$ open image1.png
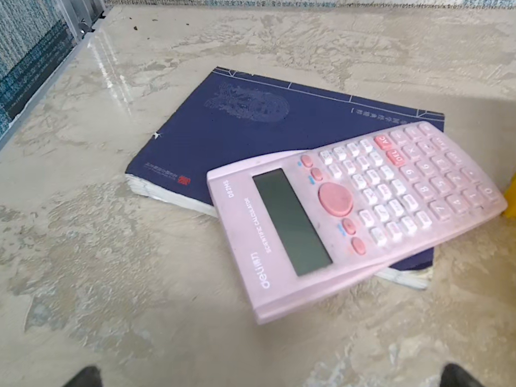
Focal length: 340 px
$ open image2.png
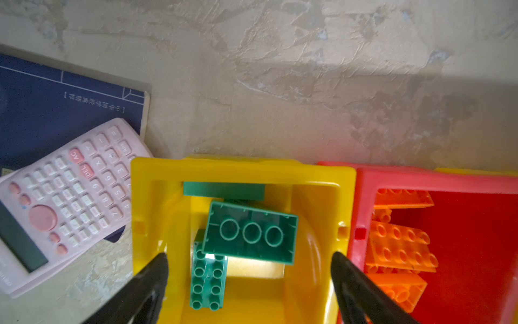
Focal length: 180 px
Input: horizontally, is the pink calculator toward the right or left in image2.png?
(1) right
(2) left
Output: 2
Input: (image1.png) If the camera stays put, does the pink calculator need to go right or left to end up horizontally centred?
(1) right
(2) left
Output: 2
